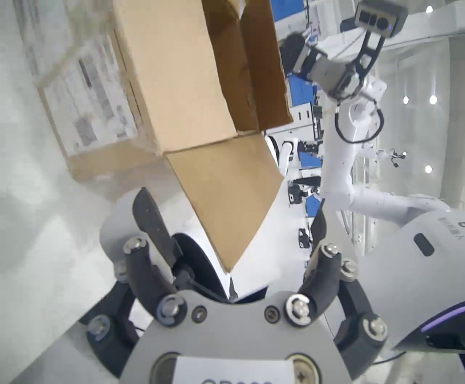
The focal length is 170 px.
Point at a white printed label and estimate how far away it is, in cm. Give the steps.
Location: (86, 99)
Endpoints: (75, 59), (101, 146)
Size in the image = √((101 − 75)² + (146 − 59)²) = 91 px
Real size ≈ 7.5 cm
Depth = focal length × real size / size in the image = 170 × 7.5 / 91 = 14.0 cm
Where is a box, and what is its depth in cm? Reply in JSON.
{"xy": [201, 76], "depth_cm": 18.4}
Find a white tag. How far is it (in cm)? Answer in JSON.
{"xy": [191, 370], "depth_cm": 4.6}
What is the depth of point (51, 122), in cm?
18.5
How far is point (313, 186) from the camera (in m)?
4.177
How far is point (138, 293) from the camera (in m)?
0.066
